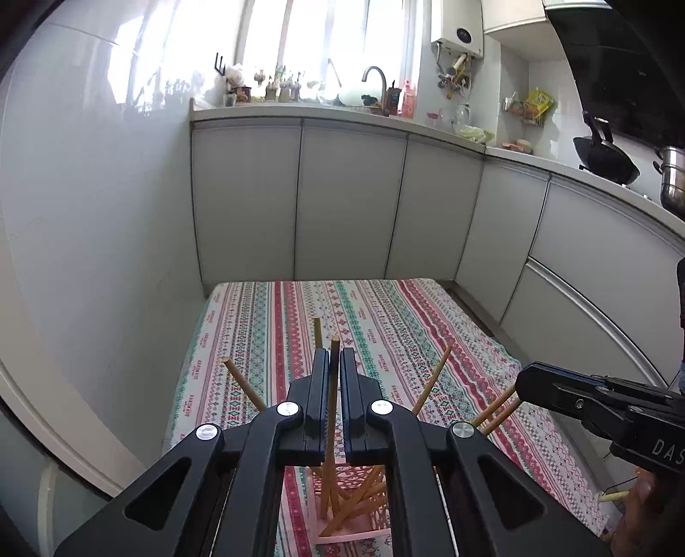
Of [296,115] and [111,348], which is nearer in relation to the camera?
[111,348]

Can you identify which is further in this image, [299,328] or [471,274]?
[471,274]

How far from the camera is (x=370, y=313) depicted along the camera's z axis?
1.844 feet

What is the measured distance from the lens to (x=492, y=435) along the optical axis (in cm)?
30.6

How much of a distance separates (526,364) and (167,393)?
124.0cm

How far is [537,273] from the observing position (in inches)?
29.46

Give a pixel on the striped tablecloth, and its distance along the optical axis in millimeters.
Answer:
(385, 309), 582 millimeters

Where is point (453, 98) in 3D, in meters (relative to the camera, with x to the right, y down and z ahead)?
(0.766, -1.233, 1.235)

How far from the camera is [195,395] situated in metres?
0.33

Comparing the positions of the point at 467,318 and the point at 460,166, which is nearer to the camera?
the point at 467,318

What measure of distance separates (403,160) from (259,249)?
67.0 centimetres

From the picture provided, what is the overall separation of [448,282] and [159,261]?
1.28 meters

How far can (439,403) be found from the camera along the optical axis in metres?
0.36

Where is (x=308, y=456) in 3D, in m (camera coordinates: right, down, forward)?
(-0.008, 0.049, 0.066)

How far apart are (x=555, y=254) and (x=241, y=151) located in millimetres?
1155

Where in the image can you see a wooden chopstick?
[330,463]

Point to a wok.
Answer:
[606,159]

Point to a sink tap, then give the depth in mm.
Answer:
[384, 87], 1072 mm

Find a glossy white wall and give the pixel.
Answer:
[107, 214]

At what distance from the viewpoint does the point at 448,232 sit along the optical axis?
1.13 metres

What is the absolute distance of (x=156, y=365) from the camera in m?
0.56

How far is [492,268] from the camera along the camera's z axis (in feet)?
3.29

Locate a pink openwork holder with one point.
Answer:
[364, 521]
